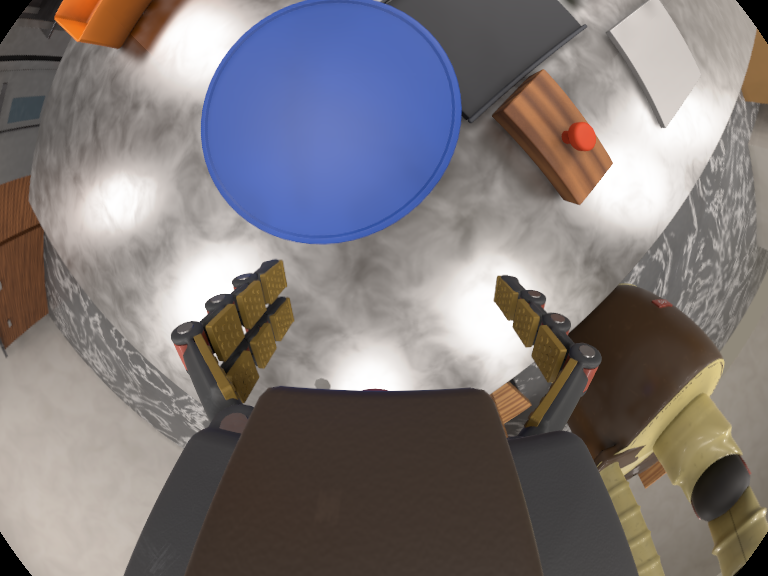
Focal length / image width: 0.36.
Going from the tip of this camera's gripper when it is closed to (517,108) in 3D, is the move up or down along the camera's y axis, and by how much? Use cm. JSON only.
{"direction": "up", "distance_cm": 16.8}

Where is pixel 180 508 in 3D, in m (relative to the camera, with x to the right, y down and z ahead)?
(-0.036, 0.039, 0.028)

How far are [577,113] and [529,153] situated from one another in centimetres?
7.3

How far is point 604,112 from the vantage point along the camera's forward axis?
211mm

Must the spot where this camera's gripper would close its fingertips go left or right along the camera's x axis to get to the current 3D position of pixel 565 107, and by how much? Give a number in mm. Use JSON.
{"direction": "right", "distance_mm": 176}

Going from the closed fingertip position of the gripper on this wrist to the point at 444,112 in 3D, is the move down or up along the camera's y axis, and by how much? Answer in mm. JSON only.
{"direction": "up", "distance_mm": 124}

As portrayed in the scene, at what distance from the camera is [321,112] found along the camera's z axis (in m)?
0.16

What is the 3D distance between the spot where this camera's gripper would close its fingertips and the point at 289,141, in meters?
0.13

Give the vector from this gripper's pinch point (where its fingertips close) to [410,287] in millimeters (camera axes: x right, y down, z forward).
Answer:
(26, -1, 150)

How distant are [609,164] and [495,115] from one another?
0.14 meters

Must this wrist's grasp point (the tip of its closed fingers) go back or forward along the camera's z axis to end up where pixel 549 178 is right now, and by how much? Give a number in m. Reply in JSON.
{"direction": "forward", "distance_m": 0.077}

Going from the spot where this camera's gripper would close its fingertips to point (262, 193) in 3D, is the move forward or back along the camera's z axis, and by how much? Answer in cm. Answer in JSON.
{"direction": "forward", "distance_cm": 2.0}

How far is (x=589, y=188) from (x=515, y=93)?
126mm

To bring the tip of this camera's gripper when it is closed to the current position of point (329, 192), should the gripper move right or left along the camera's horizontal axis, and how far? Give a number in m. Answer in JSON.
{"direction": "left", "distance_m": 0.044}

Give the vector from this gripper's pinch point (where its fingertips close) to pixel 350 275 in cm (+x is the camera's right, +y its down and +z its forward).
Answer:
(-4.3, -1.5, 14.5)

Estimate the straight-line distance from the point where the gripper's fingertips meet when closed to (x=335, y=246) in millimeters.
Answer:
150

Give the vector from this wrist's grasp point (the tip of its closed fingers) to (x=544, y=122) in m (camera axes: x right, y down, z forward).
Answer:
(0.150, -0.160, 0.030)

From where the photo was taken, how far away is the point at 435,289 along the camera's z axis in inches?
12.58

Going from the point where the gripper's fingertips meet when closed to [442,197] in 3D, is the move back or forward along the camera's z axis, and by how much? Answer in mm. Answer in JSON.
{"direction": "forward", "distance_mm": 104}

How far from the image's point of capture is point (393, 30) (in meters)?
0.13
